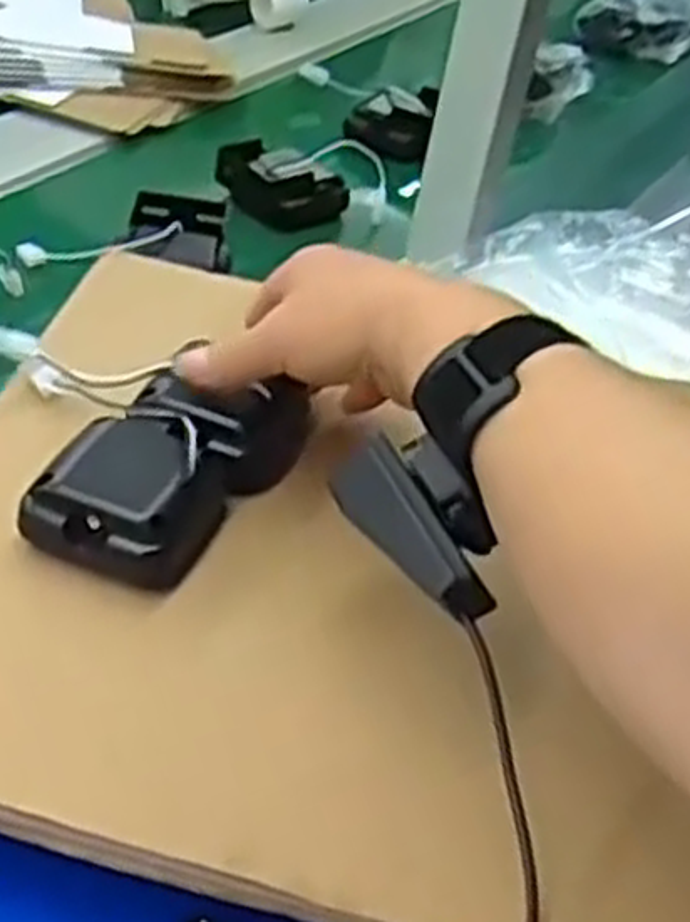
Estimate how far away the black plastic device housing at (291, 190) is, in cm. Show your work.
Opposite edges: (218, 150), (338, 218)
True size: about 9.7 cm
Size in the image = sqrt((338 - 218)^2 + (218 - 150)^2) = 138 px
Focal length: about 1240 px
Depth = focal length * true size / size in the image = 1240 * 9.7 / 138 = 87.2 cm
